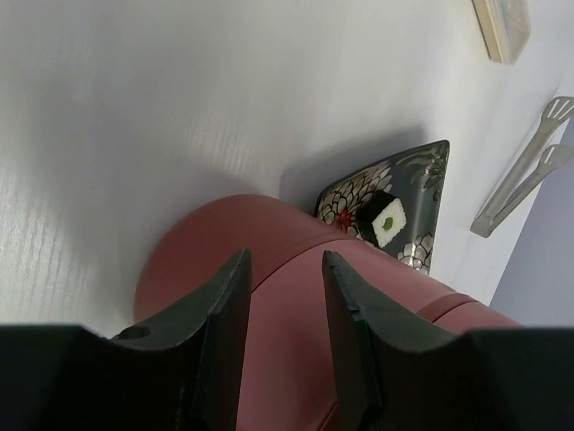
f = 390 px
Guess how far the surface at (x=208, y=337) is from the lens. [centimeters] 7.7 centimetres
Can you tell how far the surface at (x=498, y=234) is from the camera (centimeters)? 66.8 centimetres
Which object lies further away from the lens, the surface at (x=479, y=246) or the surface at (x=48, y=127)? the surface at (x=479, y=246)
